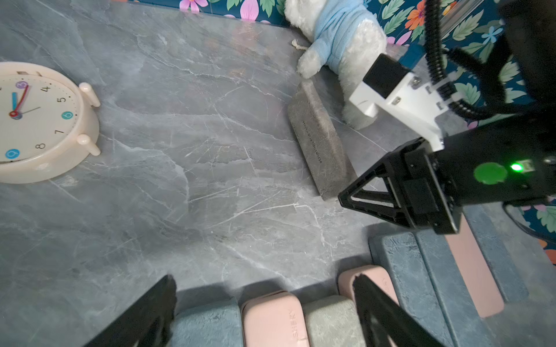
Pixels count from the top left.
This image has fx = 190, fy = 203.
Q: Report the horizontal and vertical correction that brings the gripper in line with the pink case located at (273, 317). I need it in millimetres.
A: Lining up the fingers on the pink case located at (273, 317) means moving them 4 mm right and 131 mm down.
Q: Needed: the hand-frame displacement taking the fingertips to the cream alarm clock. I need it in millimetres.
A: For the jaws to reach the cream alarm clock, they need to travel 240 mm left, 41 mm up and 152 mm forward.
Q: What forward distance along the gripper's pointing direction separates the fingertips from the pink case located at (273, 317), in millimetres?
A: The gripper's remaining advance to be level with the pink case located at (273, 317) is 57 mm.
